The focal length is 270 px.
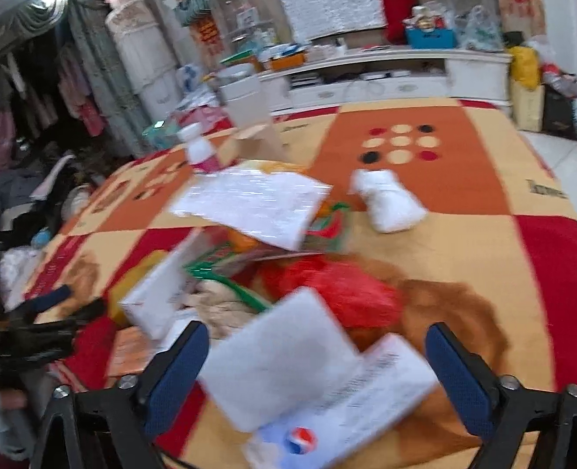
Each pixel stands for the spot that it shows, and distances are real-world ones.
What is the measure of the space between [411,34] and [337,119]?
4.373 ft

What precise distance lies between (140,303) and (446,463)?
0.830 ft

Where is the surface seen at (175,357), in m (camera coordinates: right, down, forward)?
(-0.041, 0.043, 0.082)

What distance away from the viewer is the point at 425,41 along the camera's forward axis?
114.6 centimetres

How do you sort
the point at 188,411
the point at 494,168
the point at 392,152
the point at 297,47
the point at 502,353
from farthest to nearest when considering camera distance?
1. the point at 297,47
2. the point at 392,152
3. the point at 494,168
4. the point at 188,411
5. the point at 502,353

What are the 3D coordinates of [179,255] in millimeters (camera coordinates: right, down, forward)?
(-106, 19, 246)

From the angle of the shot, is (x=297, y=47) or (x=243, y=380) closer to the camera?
(x=243, y=380)

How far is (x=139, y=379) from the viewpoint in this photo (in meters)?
0.067

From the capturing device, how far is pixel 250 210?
0.649ft

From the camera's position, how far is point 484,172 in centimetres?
25.6

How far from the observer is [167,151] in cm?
77.0

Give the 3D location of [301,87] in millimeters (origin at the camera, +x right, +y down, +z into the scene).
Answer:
(75, -1052, 1721)

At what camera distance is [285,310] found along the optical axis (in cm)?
14.5

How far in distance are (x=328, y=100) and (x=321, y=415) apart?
187.6 cm

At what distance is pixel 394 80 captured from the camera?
139.7cm

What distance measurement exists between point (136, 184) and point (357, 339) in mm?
699

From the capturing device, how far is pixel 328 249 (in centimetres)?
18.4

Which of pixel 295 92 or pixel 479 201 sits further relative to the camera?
pixel 295 92

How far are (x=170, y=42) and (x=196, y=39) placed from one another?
1.237ft

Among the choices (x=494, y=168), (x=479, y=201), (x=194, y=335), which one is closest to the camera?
(x=194, y=335)

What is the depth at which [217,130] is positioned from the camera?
5.511 feet

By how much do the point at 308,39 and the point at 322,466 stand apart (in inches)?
89.10

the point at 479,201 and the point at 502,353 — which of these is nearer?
the point at 502,353
